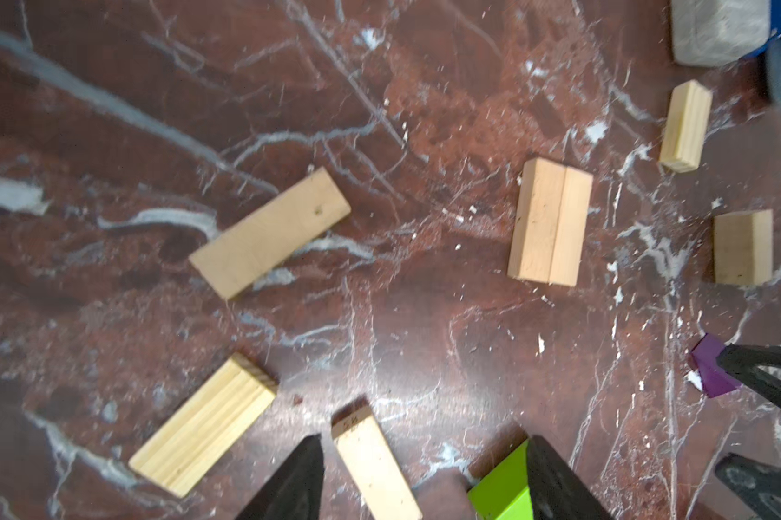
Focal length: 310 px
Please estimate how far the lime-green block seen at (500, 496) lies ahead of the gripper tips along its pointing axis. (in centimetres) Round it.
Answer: about 6 centimetres
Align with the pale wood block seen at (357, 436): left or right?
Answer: left
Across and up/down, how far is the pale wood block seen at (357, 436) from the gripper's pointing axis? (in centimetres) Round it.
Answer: left 4 centimetres, down 7 centimetres
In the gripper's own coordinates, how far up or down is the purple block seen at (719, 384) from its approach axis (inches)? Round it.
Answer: down 5 inches
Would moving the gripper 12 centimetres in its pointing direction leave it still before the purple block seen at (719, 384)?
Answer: yep
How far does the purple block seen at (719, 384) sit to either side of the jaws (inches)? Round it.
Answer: right 11 inches
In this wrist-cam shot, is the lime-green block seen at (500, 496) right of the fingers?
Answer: yep
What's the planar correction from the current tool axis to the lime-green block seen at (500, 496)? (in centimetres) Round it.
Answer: right 5 centimetres, down 13 centimetres
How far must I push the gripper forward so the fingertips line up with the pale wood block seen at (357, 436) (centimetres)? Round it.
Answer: about 6 centimetres
